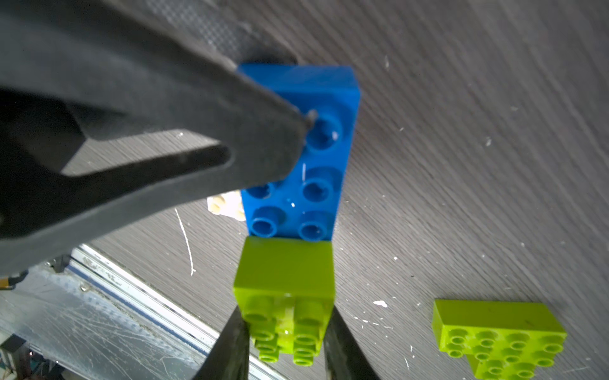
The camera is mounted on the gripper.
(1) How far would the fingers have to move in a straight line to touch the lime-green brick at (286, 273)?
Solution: Around 0.035 m.
